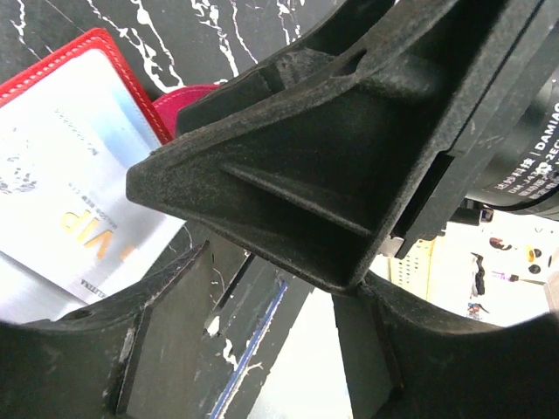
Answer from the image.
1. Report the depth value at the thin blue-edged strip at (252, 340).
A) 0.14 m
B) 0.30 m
B)
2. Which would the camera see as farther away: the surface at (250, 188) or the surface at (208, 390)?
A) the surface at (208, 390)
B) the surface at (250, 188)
A)
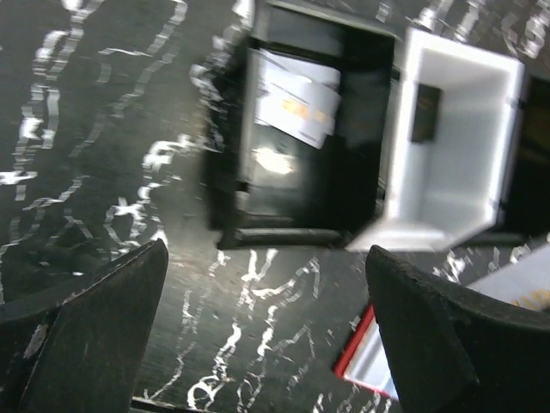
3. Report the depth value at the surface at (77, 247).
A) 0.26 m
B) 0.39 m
A)
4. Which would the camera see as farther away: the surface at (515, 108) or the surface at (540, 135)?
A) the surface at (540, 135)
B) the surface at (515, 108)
A)
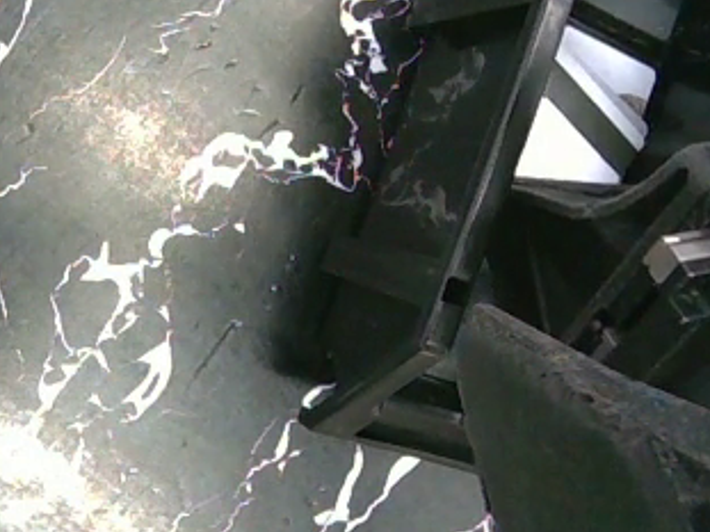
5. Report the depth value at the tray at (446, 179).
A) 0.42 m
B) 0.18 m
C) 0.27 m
C)
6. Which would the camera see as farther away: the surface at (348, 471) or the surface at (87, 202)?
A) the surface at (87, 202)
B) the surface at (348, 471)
B)
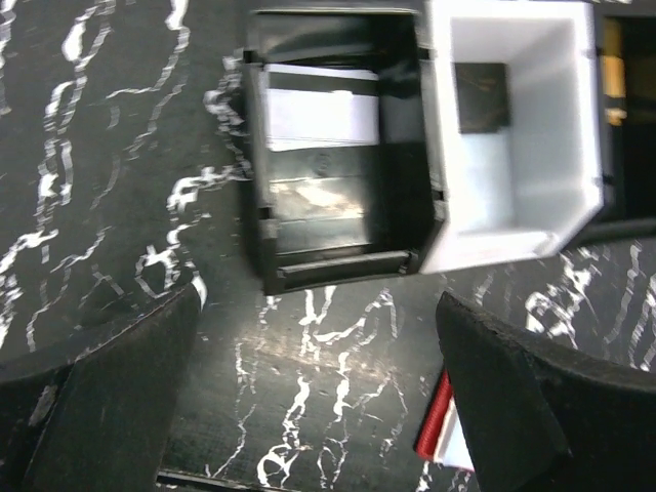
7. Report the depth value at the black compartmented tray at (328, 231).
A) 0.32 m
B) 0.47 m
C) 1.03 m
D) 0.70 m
A)
